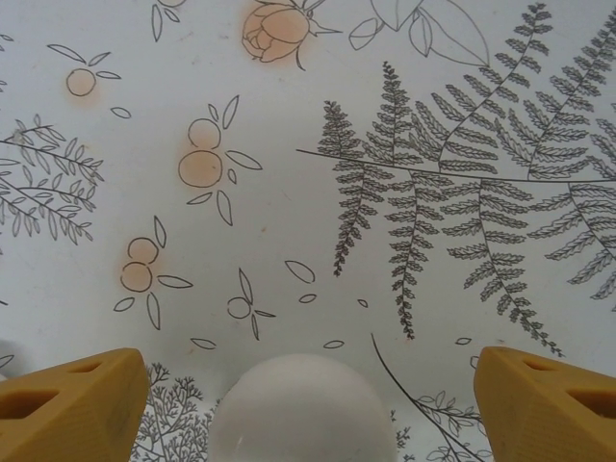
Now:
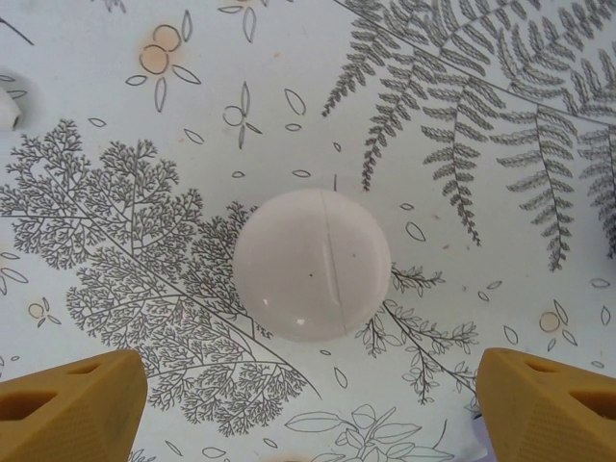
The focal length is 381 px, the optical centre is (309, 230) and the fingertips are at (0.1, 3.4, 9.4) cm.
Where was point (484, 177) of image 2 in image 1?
[538, 280]
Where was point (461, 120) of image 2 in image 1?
[489, 228]
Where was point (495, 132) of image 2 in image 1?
[531, 228]
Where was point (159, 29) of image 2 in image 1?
[132, 244]
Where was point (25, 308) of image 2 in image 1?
out of view
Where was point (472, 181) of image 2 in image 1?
[526, 289]
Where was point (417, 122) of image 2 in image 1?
[441, 247]
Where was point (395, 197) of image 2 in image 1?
[446, 335]
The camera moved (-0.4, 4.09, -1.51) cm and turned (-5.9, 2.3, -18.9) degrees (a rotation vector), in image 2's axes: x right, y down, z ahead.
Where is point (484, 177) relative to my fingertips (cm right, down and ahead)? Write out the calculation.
Same point in image 1: (538, 280)
Lens distortion: small
Without the rotation = (538, 280) rotated by (5.9, -2.3, 18.9) degrees = (493, 307)
Shift in y = 307 - 177 = 130 px
Pixels from centre = 307 - 230 = 77 px
Depth = (focal length × move down - pixels from centre × move ahead) / shift = (381 × 4.09 - 77 × (-1.51)) / 130 = (1558.29 - (-116.27)) / 130 = 1674.56 / 130 = 12.9 cm
Right of the camera = (x - centre x) × depth / focal length = (484 - 309) × 12.9 / 381 = 5.9 cm
Down from the camera = (y - centre y) × depth / focal length = (177 - 230) × 12.9 / 381 = -1.8 cm
Offset = (right, down, depth) - fingertips = (5.9, -1.8, 12.9) - (0.1, 3.4, 9.4) = (5.8, -5.2, 3.5) cm
Would the fingertips close on that exact spot? no
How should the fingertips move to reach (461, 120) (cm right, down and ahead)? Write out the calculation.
Same point in image 1: (489, 228)
Lens distortion: small
Without the rotation = (489, 228) rotated by (5.9, -2.3, 18.9) degrees = (468, 245)
Shift in y = 245 - 120 = 125 px
Pixels from centre = 245 - 230 = 15 px
Depth = (focal length × move down - pixels from centre × move ahead) / shift = (381 × 4.09 - 15 × (-1.51)) / 125 = (1558.29 - (-22.65)) / 125 = 1580.94 / 125 = 12.6 cm
Right of the camera = (x - centre x) × depth / focal length = (461 - 309) × 12.6 / 381 = 5.0 cm
Down from the camera = (y - centre y) × depth / focal length = (120 - 230) × 12.6 / 381 = -3.6 cm
Offset = (right, down, depth) - fingertips = (5.0, -3.6, 12.6) - (0.1, 3.4, 9.4) = (4.9, -7.0, 3.2) cm
Would the fingertips close on that exact spot? no
